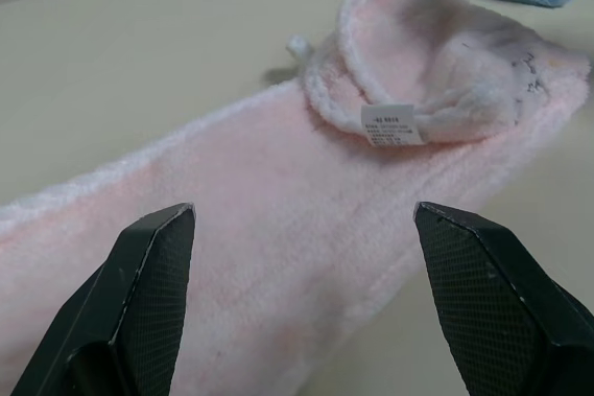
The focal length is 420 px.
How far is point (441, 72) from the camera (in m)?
0.18
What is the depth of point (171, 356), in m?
0.08
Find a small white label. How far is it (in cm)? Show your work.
Pixel: (393, 124)
Edges: (361, 125), (416, 125)
Apparent size = 416 − 361 = 55 px
Actual size ≈ 2.2 cm
Distance = focal length × actual size / apparent size = 420 × 2.2 / 55 = 16.8 cm
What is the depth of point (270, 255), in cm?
14.4
